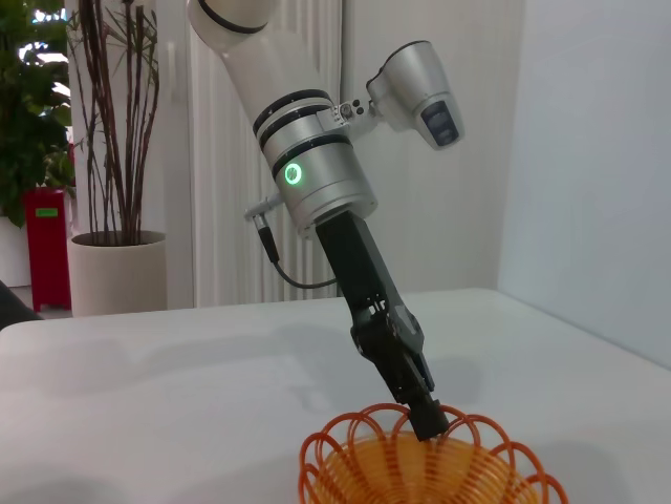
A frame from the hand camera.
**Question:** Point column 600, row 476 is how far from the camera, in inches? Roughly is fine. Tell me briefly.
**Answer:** Maybe 15 inches.

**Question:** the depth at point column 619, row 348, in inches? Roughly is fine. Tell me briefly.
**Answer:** I'd estimate 24 inches.

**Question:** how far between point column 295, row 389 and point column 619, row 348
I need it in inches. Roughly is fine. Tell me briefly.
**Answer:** 13 inches or so.

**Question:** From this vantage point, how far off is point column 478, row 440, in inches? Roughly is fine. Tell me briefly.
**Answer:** It's 14 inches away.

